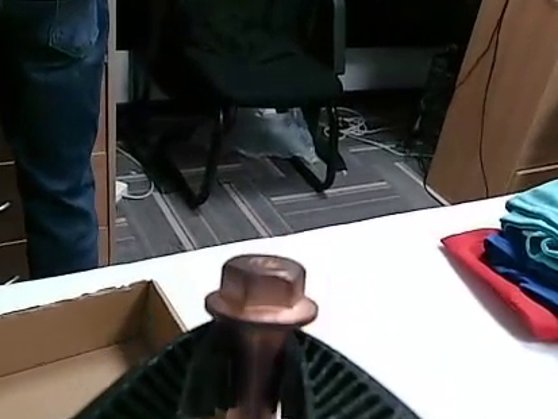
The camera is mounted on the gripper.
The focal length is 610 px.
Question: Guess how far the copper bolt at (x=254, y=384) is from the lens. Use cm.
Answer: 12.5 centimetres

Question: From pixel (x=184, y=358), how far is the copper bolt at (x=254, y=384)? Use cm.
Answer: 1.8 centimetres

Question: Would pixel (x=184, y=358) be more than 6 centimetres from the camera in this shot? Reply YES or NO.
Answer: YES

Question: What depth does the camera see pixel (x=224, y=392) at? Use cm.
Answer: 12.3 centimetres

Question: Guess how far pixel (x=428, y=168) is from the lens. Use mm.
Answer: 2320 millimetres

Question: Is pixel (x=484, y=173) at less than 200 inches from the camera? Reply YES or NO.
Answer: YES

